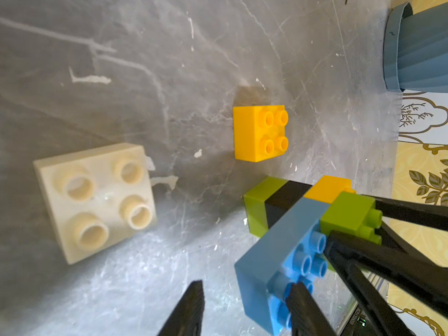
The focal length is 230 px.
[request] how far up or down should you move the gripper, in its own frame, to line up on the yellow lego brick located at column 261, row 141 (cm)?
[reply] 3.5 centimetres up
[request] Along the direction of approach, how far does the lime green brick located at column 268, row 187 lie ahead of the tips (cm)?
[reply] 8.4 centimetres
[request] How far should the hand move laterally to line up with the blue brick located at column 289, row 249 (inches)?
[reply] 0.9 inches right
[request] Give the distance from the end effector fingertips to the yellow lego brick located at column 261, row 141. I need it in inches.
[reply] 3.1 inches
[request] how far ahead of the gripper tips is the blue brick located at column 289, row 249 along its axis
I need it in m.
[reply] 0.021 metres
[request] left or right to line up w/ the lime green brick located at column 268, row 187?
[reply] Right
